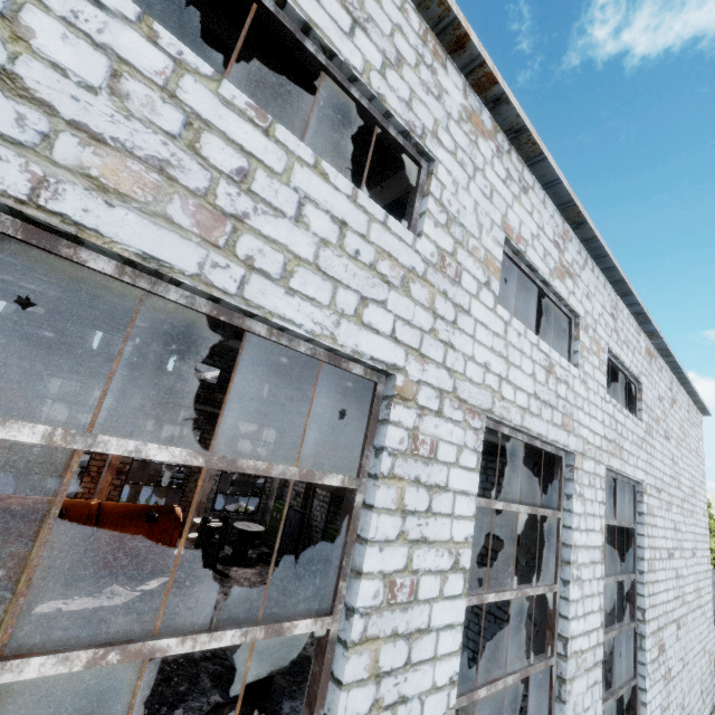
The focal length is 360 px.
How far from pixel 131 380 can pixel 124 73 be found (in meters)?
17.6

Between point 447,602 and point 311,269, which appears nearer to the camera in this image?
point 311,269

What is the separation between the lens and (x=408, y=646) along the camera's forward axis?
3.19 metres

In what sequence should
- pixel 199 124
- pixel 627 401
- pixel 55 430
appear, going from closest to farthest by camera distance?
1. pixel 55 430
2. pixel 199 124
3. pixel 627 401

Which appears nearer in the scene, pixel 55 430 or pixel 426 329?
pixel 55 430

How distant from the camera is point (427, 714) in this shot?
328 cm

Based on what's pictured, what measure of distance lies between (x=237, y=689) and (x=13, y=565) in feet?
20.3

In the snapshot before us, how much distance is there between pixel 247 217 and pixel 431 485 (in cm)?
292

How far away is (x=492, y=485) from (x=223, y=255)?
12.4 m

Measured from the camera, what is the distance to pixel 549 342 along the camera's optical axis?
7.61m

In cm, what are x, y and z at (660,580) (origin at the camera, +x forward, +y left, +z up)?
(909, -771, -566)

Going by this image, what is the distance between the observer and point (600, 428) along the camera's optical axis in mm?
6980

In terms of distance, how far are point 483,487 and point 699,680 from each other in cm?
864

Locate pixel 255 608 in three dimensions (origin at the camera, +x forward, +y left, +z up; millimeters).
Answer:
(12648, 3617, -8874)

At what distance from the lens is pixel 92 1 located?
1.99m

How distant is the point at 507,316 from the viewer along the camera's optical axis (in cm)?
486

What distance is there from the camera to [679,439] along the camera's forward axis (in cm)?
1216

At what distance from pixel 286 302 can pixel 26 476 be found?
34696 millimetres

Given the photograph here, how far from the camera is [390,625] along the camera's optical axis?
3070 millimetres

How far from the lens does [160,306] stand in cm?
282

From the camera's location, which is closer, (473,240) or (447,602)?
(447,602)

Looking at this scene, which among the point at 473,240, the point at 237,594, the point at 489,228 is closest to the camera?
the point at 473,240

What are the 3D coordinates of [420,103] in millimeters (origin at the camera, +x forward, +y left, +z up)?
(3934, -695, 2797)
